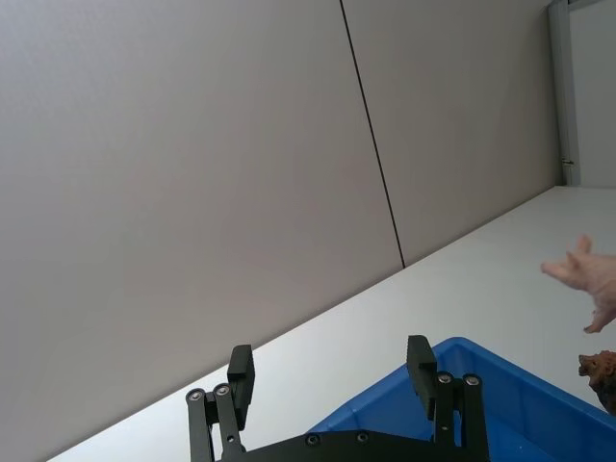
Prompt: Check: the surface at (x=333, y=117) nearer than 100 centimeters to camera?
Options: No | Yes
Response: Yes

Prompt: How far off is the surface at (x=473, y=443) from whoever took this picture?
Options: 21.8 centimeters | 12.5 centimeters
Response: 12.5 centimeters

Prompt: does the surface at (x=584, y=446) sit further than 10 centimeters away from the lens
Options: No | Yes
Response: Yes

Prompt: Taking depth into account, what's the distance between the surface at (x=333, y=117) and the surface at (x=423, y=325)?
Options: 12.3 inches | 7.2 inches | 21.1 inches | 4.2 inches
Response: 12.3 inches

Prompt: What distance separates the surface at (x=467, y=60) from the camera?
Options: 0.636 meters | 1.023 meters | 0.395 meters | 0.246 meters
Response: 0.636 meters

